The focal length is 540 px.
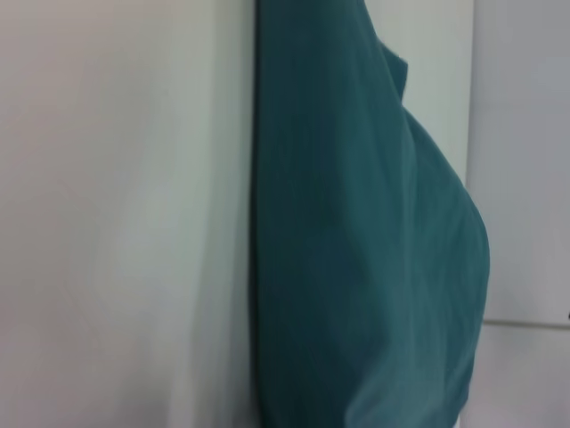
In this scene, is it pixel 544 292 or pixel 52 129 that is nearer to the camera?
pixel 52 129

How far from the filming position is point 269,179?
222 millimetres

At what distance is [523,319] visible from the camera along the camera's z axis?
801mm

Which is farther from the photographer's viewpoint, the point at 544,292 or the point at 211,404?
the point at 544,292

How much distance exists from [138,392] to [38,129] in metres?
0.08

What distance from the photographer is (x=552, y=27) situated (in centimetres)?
92.8

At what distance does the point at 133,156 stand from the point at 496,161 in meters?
0.84

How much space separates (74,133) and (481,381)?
78.6cm

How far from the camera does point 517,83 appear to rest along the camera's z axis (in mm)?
927

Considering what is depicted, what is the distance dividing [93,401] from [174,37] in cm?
11.4

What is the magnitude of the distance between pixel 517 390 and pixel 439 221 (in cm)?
53.9

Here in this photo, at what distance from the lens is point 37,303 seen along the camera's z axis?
0.420 feet

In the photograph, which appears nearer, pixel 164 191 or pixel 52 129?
pixel 52 129

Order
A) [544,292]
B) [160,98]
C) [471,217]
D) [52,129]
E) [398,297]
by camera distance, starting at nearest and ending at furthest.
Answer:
[52,129] → [160,98] → [398,297] → [471,217] → [544,292]

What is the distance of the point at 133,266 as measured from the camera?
0.16 meters

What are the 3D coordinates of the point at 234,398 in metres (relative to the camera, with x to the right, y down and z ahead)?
(-0.017, 0.070, 0.211)

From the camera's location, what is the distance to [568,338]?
30.22 inches

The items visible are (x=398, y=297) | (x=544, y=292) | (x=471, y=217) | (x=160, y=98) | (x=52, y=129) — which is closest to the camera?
(x=52, y=129)

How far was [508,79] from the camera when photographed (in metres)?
0.94

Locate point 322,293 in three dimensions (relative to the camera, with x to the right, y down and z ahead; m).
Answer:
(0.017, 0.029, 0.206)

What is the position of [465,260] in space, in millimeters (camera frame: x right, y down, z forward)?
(127, 30, 372)

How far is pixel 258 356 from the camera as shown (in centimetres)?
22.2

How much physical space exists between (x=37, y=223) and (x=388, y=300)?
132 millimetres
